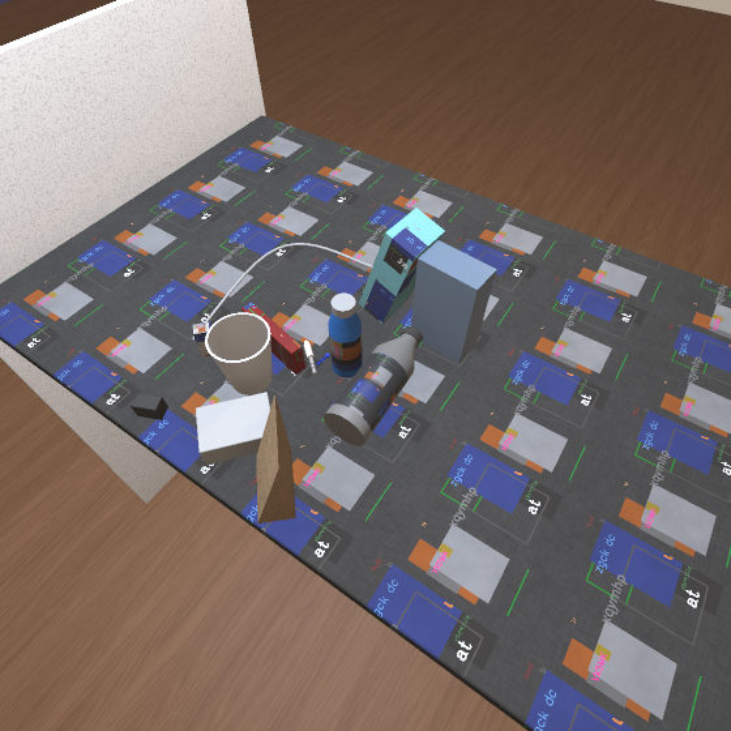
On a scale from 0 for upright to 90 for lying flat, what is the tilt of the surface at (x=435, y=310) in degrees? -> 0°
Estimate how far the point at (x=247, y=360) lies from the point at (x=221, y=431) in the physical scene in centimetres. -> 9.2 centimeters
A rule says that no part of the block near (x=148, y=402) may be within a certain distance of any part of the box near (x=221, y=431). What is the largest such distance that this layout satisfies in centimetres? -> 5.4 centimeters
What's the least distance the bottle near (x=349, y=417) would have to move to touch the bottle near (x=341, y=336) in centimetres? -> 1.1 centimeters
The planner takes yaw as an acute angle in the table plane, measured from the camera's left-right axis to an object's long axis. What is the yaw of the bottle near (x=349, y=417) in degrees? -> 58°
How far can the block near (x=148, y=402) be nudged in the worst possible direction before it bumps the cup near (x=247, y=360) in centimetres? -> 8.4 centimeters
